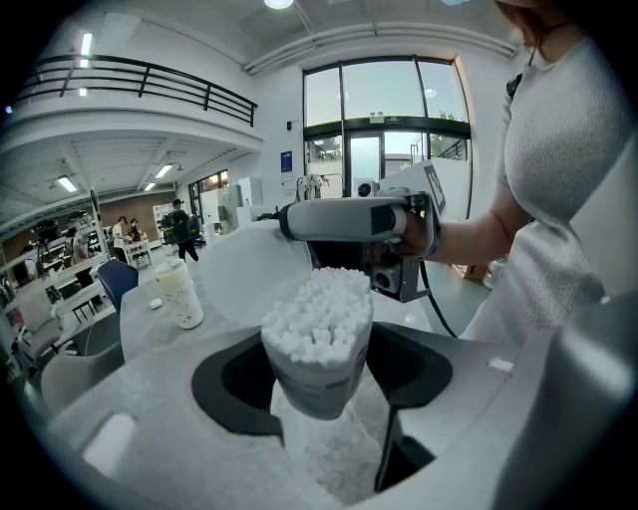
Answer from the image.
- depth check: the white cup seen at (183,294) beyond the point at (224,162)? Write 1 for yes and 0 for no.
- 0
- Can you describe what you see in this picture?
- A tub full of white cotton swabs sits between the gripper's dark jaws on a pale table, with a person in a light grey top holding a device nearby and a bright, high-ceilinged workspace with other people behind.
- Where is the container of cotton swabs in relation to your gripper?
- The container of cotton swabs is between the dark jaws of my gripper.
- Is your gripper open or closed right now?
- My gripper is open, with its jaws apart on either side of a container.
